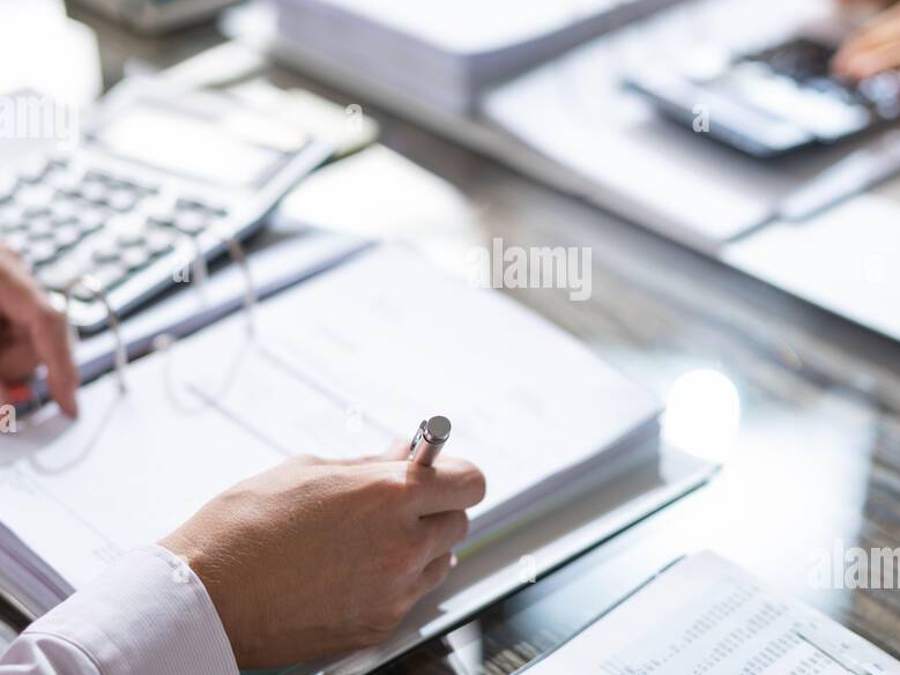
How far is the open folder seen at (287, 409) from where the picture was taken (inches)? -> Close to 41.0 inches.
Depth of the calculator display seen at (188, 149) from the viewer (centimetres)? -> Its depth is about 121.6 centimetres.
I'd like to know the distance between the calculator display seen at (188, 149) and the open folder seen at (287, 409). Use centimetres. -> Straight line: 22.9 centimetres.
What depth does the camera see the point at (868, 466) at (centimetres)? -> 104.0 centimetres from the camera.
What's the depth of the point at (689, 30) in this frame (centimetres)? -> Approximately 136.1 centimetres.
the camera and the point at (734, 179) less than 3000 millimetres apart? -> Yes.
